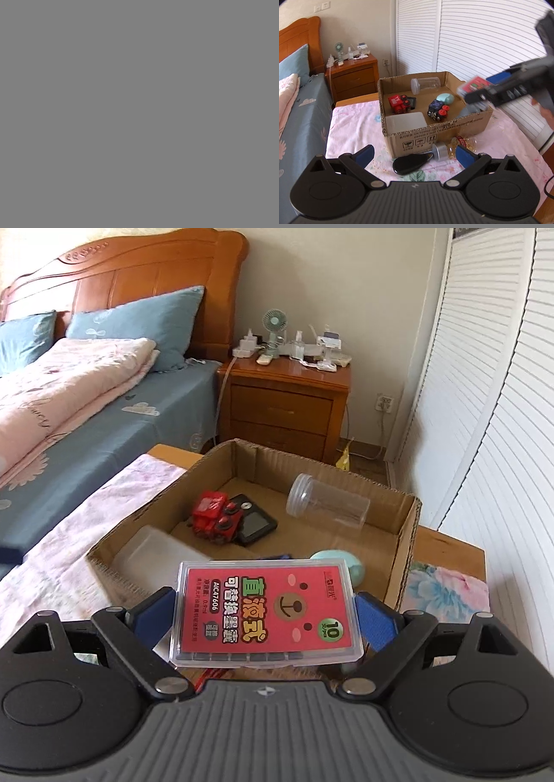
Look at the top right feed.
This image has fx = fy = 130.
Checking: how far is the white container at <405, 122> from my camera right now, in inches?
It's 10.3 inches away.
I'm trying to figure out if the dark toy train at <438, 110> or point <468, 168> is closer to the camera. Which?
Should be point <468, 168>.
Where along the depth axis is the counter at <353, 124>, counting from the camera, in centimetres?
Close to 33.2 centimetres.
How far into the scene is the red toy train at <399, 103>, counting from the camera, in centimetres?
The red toy train at <399, 103> sits about 32.4 centimetres away.
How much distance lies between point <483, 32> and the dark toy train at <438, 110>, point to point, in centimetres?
About 46.3 centimetres.
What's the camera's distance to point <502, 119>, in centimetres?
I'd say 34.5 centimetres.
